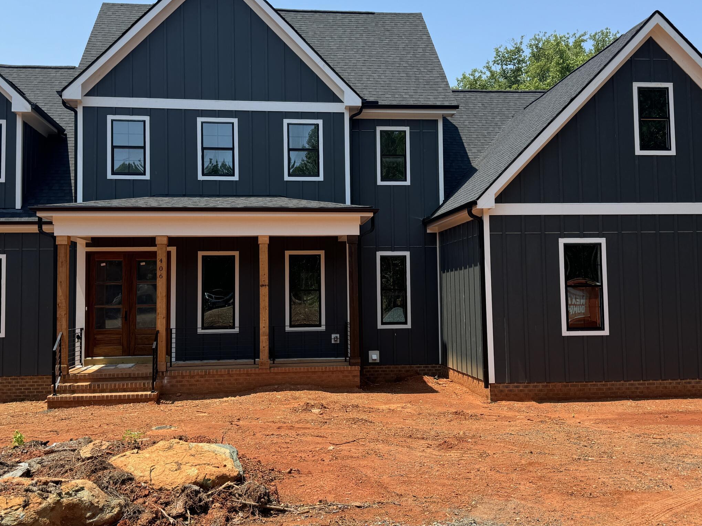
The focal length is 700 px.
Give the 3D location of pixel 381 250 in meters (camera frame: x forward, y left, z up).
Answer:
(16.63, -0.73, 0.29)

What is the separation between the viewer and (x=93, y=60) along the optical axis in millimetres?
15351

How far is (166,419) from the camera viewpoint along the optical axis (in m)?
11.3

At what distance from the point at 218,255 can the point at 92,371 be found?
11.9 feet

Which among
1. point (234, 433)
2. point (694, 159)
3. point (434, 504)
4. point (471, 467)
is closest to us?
point (434, 504)

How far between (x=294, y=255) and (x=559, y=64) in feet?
110

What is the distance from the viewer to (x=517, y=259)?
44.3 ft

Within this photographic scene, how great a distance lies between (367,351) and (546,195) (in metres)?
5.54

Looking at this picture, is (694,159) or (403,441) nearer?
(403,441)

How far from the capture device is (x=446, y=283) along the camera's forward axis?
16.0 m

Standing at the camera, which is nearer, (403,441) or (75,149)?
(403,441)

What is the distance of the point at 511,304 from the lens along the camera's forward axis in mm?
13457

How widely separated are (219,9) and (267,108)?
2449mm

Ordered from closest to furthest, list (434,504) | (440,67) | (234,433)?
(434,504), (234,433), (440,67)

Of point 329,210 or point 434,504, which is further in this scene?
point 329,210

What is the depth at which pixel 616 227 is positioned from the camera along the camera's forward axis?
1376 cm

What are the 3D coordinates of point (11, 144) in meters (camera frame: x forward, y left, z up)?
(15.07, 7.30, 2.56)

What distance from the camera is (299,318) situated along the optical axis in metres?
16.2

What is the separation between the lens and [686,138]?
554 inches

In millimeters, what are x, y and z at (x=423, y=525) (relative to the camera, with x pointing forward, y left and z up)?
(6325, -646, -2337)

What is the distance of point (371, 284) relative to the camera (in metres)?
16.6

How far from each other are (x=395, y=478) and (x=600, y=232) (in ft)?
25.8

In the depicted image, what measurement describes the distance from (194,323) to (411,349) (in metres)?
5.05
